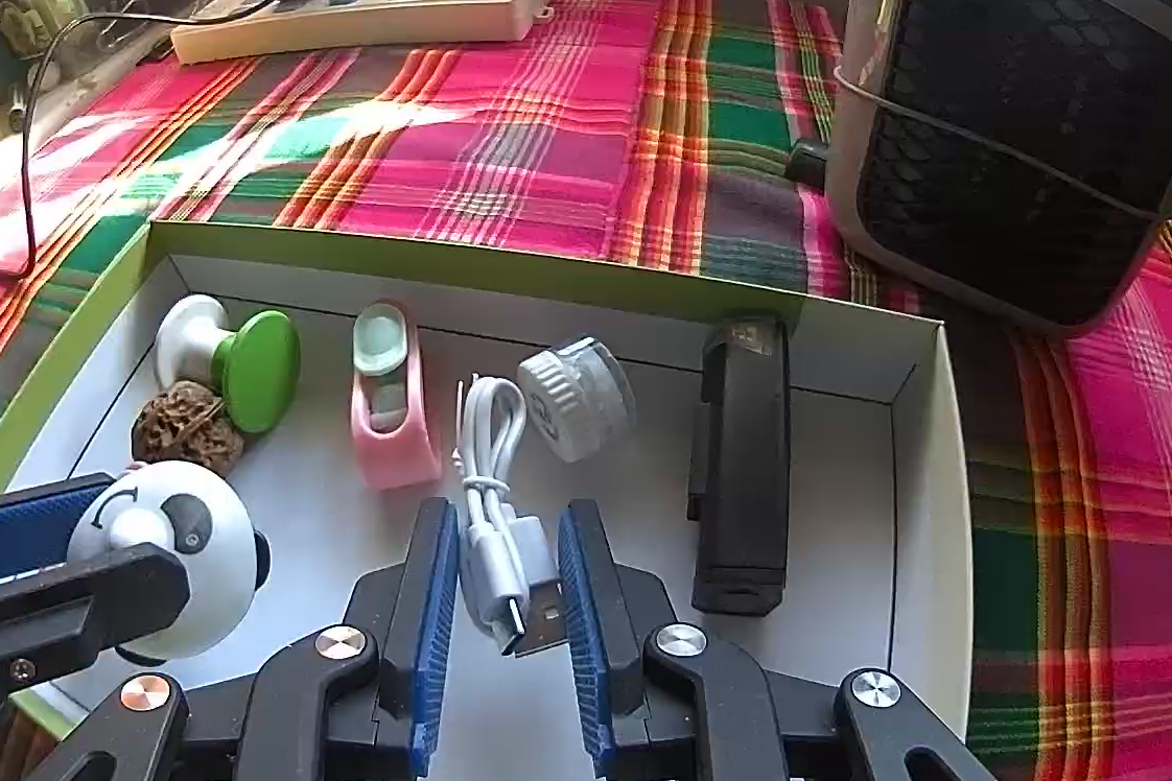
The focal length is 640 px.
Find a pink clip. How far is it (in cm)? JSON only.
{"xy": [398, 455], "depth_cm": 14.8}
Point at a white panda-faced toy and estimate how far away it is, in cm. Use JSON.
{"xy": [178, 506], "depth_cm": 11.7}
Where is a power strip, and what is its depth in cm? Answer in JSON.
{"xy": [491, 2], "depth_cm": 30.3}
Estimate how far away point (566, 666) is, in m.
0.128
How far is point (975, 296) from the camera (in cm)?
16.1
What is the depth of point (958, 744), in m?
0.052
